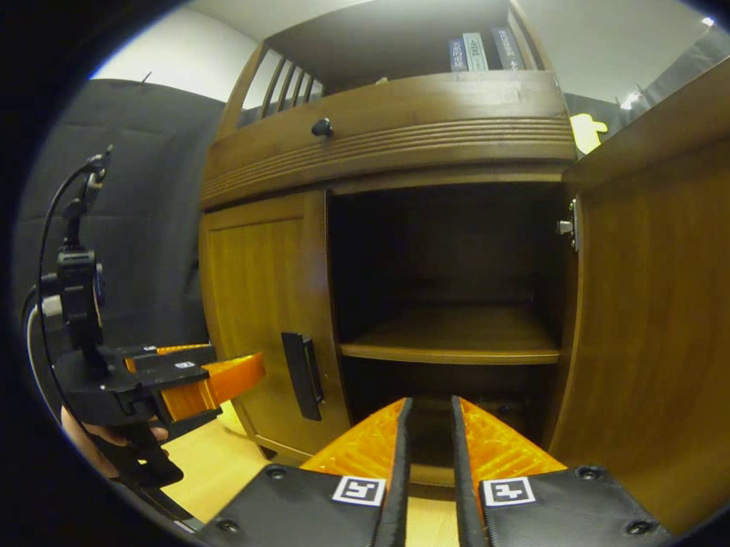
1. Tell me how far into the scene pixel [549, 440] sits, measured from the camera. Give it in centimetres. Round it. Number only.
24
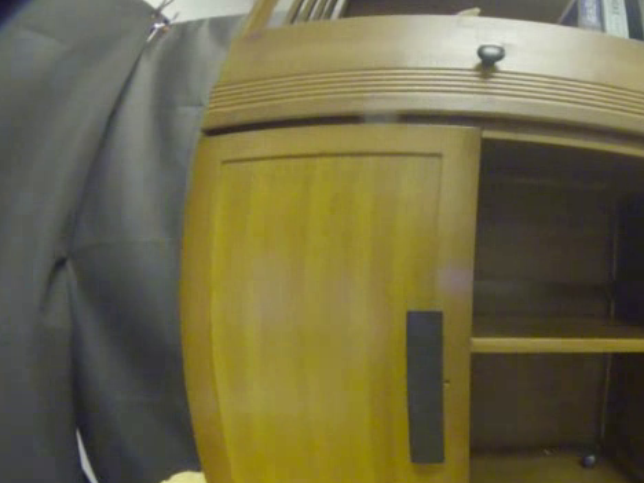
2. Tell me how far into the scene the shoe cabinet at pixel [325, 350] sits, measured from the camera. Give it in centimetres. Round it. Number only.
40
